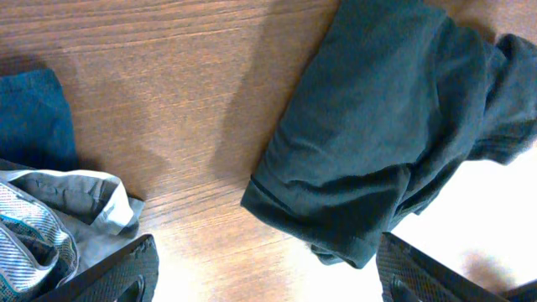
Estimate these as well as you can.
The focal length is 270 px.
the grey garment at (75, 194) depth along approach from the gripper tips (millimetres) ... 113
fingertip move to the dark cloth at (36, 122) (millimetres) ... left by 180, up by 0 and forward by 126
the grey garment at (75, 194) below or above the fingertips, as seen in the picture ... above
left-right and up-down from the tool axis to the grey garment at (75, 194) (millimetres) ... left by 159 and down by 58
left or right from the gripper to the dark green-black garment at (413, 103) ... right
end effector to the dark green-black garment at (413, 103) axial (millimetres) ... 170
